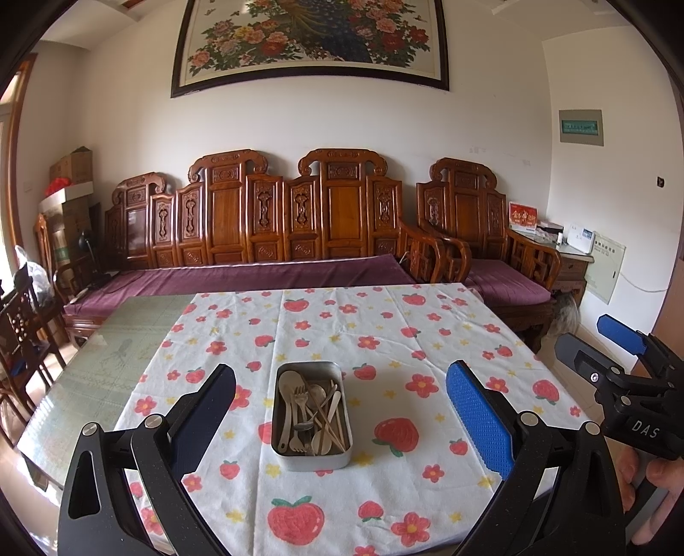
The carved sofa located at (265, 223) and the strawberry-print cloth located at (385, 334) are 1.08 meters apart.
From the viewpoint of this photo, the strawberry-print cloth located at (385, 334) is 0.68 meters away.
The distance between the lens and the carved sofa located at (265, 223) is 1.45 meters.
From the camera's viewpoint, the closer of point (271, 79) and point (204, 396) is point (204, 396).
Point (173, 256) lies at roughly 1.42 meters from the camera.
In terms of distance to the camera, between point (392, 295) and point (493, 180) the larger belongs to point (493, 180).
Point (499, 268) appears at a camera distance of 1.40 meters.
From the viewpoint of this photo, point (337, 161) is 1.40 meters away.
